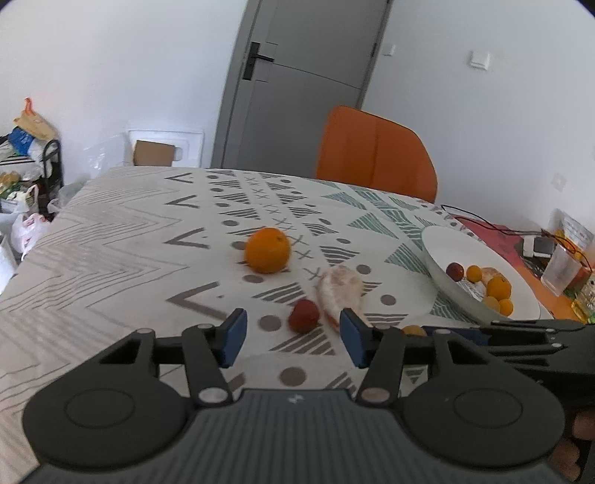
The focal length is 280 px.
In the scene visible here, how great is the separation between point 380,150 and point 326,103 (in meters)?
0.955

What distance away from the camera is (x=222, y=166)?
1593mm

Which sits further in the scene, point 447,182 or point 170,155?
point 170,155

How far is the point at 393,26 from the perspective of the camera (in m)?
1.256

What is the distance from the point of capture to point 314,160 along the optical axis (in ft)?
5.802

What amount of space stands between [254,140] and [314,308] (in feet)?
5.088

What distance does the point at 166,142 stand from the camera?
4.505ft

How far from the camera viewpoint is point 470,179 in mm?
948

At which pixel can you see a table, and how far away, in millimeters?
(112, 238), 225 millimeters

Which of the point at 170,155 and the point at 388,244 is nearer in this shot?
the point at 388,244

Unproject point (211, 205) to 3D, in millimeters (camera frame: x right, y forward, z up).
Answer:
(-104, 326, 53)

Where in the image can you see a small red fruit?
(304, 315)

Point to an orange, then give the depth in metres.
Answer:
(268, 250), 0.234 metres

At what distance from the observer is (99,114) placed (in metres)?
1.132

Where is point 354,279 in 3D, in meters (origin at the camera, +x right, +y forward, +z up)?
(0.053, 0.246, -0.028)

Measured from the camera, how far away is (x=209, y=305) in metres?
0.195

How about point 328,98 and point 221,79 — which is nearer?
point 221,79

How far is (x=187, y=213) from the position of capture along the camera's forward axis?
0.298m

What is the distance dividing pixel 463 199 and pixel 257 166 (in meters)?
1.195

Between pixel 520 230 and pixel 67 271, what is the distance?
1149mm
